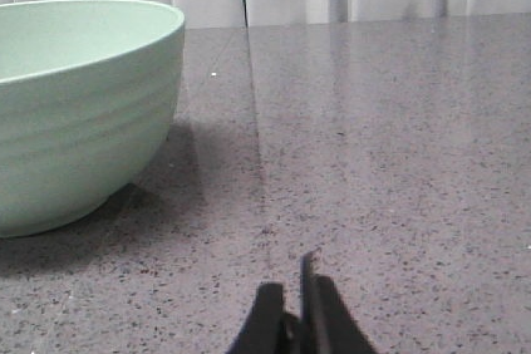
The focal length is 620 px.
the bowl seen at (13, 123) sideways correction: Left 11.4 cm
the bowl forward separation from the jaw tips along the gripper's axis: 14.0 cm
